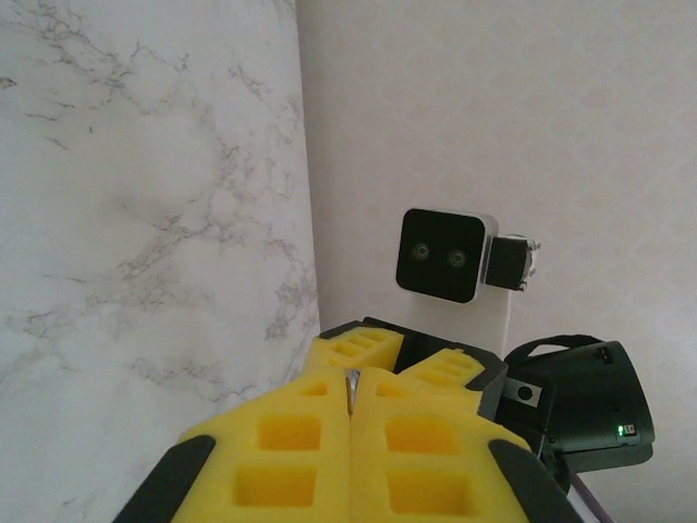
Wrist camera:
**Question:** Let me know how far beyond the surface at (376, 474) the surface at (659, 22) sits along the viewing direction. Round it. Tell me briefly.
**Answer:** About 18 inches further away.

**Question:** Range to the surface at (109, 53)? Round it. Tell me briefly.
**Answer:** Its depth is about 10 inches.

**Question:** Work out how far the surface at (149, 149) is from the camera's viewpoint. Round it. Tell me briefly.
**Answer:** Roughly 11 inches from the viewpoint.

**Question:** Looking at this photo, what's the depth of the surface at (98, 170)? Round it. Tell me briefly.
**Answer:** Close to 9 inches.

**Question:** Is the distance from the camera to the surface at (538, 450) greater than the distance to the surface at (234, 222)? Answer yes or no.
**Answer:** no

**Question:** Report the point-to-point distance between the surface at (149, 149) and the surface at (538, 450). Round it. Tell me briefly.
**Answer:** 11 inches or so.

